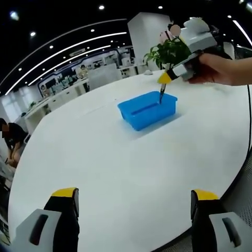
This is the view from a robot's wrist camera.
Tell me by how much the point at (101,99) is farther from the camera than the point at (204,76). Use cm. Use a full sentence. The distance from the camera to the point at (101,99) exceeds that to the point at (204,76) by 47.7 cm.
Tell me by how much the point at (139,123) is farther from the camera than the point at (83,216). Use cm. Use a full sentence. The distance from the camera to the point at (139,123) exceeds that to the point at (83,216) by 15.3 cm.
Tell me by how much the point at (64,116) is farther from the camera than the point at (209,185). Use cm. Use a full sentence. The distance from the camera to the point at (64,116) exceeds that to the point at (209,185) by 51.0 cm.
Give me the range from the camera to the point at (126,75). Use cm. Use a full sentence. The point at (126,75) sits 349.4 cm from the camera.
